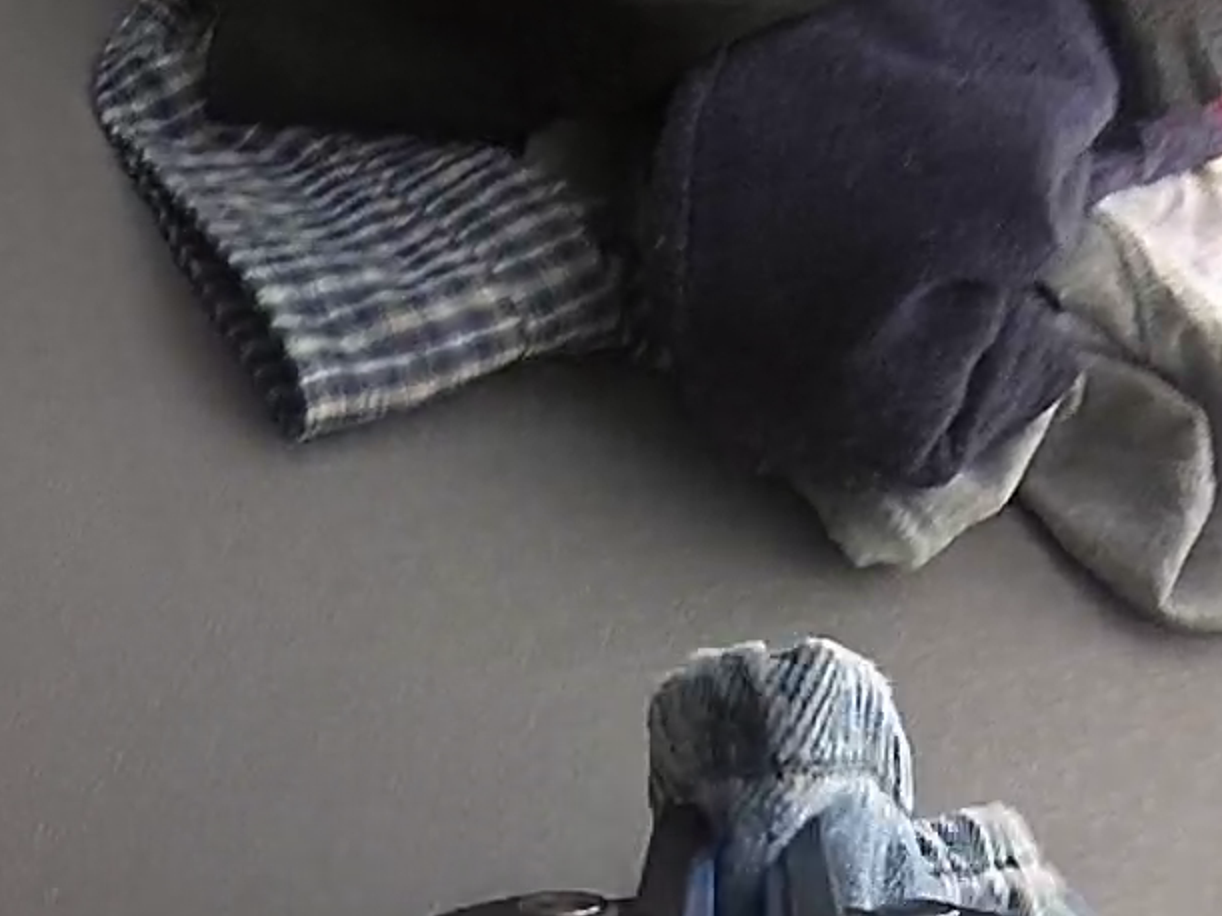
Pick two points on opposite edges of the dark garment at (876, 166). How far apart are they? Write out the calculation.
Physical size ~ 11.8 cm
Endpoints: (762, 35), (1069, 388)
Size in the image = sqrt((1069 - 762)**2 + (388 - 35)**2) = 468 px
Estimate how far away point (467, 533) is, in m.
0.343
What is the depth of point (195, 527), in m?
0.318
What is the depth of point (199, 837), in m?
0.267
